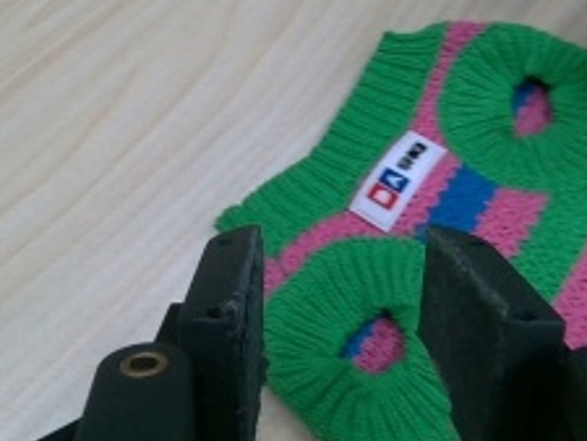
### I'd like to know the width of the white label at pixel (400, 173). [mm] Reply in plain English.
That'd be about 15 mm.

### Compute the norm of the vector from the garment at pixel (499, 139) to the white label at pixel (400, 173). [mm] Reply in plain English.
It's about 38 mm.

